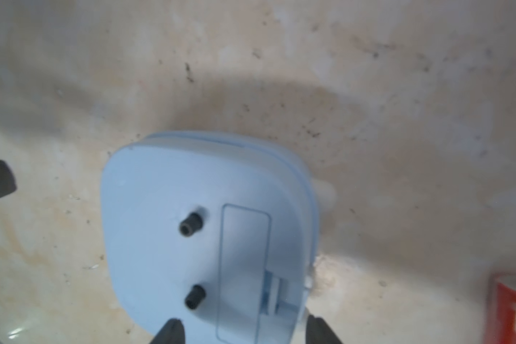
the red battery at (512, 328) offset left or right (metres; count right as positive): +0.097
